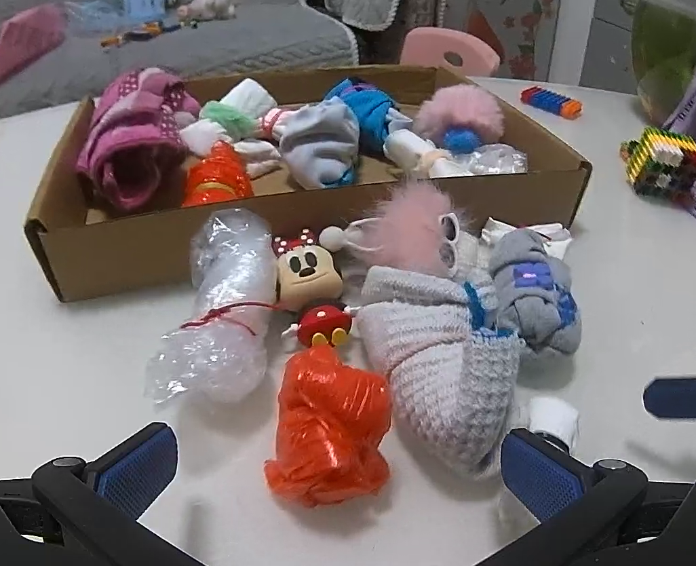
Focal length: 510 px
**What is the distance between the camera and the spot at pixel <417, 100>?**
Roughly 18.6 in.

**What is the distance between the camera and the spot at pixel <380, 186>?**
Roughly 9.9 in.

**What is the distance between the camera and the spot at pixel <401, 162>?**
Roughly 13.2 in.

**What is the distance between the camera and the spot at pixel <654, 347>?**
Roughly 9.4 in.

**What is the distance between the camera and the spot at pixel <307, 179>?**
Roughly 12.4 in.

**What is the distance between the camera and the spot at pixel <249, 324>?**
Roughly 7.8 in.

